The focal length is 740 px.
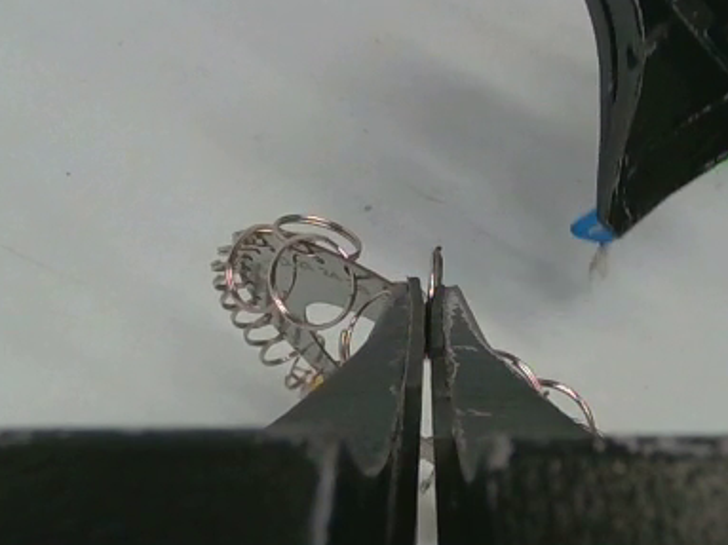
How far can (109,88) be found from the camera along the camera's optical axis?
0.488 meters

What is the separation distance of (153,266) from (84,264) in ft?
0.125

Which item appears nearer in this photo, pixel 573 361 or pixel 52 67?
pixel 573 361

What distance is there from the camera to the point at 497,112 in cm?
45.8

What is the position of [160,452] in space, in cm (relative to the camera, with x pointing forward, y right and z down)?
(3.6, -0.9, 0.8)

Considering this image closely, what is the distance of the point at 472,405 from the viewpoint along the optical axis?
87 mm

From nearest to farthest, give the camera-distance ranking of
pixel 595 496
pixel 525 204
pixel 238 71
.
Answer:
1. pixel 595 496
2. pixel 525 204
3. pixel 238 71

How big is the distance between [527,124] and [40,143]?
0.300 metres

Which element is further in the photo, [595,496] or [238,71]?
[238,71]

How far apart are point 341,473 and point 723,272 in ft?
1.338

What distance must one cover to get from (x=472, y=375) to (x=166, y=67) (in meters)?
0.447

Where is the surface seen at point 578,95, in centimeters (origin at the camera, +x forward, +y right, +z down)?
(46.0, 13.8, -11.3)

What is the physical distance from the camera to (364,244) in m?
0.419

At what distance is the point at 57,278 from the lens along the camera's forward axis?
1.382 feet

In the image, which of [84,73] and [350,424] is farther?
[84,73]

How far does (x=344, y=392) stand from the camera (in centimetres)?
9.3

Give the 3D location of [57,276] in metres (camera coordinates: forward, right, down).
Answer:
(0.422, -0.166, 0.001)

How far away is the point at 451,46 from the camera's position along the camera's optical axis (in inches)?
19.21

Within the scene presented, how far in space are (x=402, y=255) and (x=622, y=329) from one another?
12.5cm

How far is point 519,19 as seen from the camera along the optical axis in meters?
0.497

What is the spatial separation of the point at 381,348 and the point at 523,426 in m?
0.033

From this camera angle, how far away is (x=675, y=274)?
39.8 centimetres

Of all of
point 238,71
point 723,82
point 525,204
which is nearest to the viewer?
point 723,82
